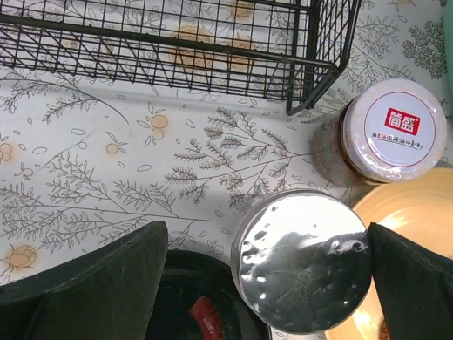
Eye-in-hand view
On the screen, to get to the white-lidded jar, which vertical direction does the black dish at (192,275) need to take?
up

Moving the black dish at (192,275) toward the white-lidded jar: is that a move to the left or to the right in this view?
right

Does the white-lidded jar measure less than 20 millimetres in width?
no

